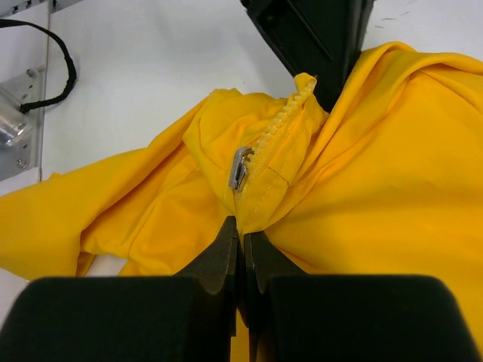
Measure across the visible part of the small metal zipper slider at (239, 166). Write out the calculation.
Real size ≈ 1.9 cm
Edge pixels: (233, 189), (246, 146)
Size in pixels = sqrt((246 - 233)^2 + (189 - 146)^2) = 45 px
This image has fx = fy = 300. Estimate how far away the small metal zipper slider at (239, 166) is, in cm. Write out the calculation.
Distance = focal length * real size / size in pixels = 300 * 1.9 / 45 = 12.7 cm
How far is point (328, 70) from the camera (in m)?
0.176
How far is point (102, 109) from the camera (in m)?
0.401
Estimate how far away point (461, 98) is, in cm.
16.3
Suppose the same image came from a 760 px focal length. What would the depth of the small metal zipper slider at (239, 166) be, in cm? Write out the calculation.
Distance = focal length * real size / size in pixels = 760 * 1.9 / 45 = 32.1 cm
